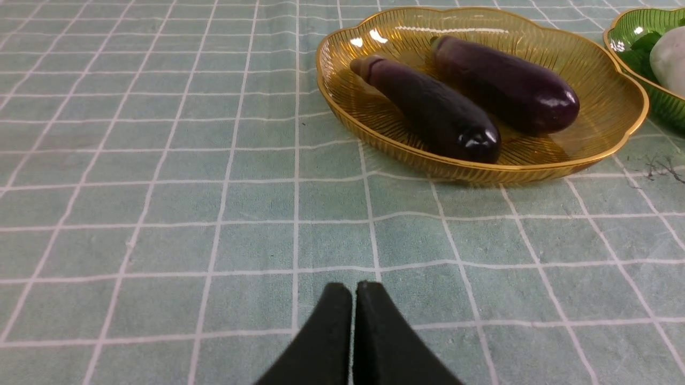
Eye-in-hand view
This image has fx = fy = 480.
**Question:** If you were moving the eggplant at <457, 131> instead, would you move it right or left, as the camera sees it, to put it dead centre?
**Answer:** Left.

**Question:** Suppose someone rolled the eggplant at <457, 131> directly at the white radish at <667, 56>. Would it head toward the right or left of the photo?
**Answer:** Right.

